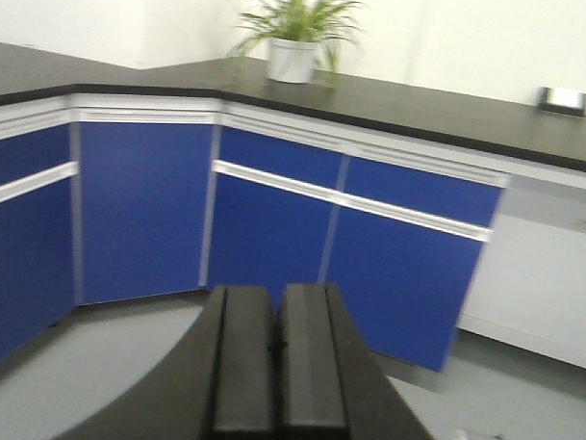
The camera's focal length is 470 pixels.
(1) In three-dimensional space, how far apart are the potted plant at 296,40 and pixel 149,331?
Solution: roughly 1.05 meters
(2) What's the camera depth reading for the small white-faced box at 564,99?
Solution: About 1.63 meters.
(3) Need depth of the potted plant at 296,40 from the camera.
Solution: It's roughly 1.52 meters from the lens.
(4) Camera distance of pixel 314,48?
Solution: About 1.55 meters.
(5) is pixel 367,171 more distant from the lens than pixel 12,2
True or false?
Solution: False
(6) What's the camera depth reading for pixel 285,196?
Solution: Around 1.39 meters.
